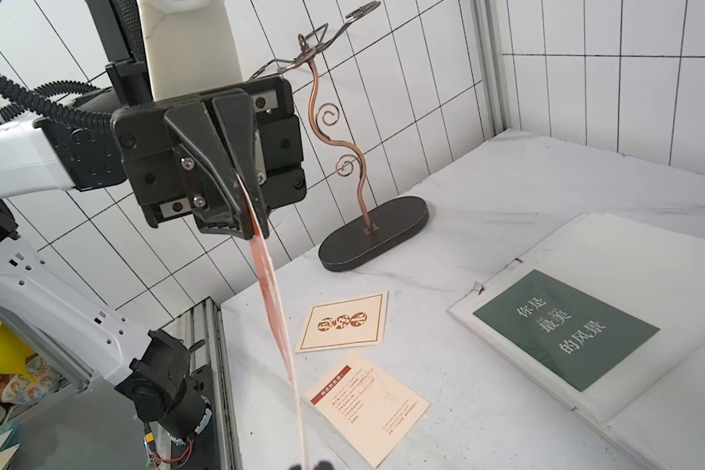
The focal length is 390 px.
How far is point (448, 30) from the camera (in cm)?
74.7
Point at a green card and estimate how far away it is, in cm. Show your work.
Position in the image: (566, 329)
Opposite edges: (514, 283), (620, 361)
Span in pixels = √((620 − 514)² + (361 − 283)²) = 132 px
Real span ≈ 13.9 cm
Distance from the camera = focal length × real span / span in pixels = 390 × 13.9 / 132 = 41.1 cm
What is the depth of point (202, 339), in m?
0.68
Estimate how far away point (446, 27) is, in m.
0.74
